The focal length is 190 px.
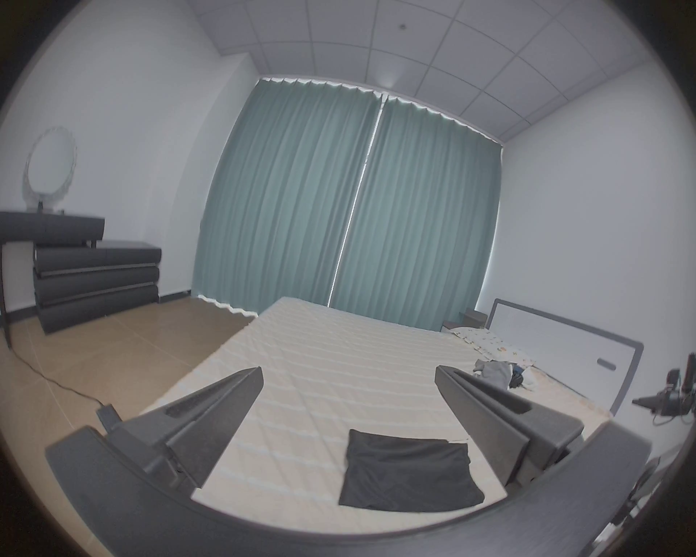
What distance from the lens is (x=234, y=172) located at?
1714 mm

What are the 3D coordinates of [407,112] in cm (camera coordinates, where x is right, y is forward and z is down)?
(70.4, 169.0, -193.7)

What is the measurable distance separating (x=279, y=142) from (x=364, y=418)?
7.796 ft

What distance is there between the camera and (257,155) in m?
1.705

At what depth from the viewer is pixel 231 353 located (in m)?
0.570

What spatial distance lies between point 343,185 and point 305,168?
0.442m

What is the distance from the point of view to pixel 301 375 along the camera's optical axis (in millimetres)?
597

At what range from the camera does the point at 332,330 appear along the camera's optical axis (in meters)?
1.096

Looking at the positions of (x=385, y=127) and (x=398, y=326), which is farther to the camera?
(x=385, y=127)

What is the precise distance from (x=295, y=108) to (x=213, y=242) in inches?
70.55

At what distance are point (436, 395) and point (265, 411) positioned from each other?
0.631 metres

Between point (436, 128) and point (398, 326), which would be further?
point (436, 128)

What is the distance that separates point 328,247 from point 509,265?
1.898m

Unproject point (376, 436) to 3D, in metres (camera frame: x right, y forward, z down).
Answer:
(0.076, 0.397, 0.408)

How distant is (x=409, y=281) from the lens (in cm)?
192.5

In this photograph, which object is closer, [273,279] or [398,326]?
[398,326]

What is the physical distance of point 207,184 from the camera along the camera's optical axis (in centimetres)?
163.7

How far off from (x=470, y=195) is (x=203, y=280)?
127.21 inches

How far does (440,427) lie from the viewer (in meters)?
0.459

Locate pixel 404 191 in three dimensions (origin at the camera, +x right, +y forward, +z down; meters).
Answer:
(0.597, 1.809, -0.906)

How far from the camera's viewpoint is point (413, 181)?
1.798 metres
